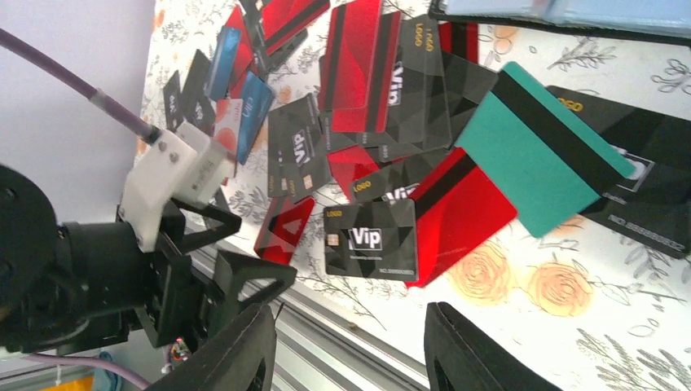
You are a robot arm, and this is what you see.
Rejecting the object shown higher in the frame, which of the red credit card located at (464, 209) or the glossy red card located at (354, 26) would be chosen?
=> the red credit card
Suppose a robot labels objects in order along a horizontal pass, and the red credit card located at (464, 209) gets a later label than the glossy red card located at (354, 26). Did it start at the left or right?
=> left
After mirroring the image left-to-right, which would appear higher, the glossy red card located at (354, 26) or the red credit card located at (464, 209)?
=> the glossy red card
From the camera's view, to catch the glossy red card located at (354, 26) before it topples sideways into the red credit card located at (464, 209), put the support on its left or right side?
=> right
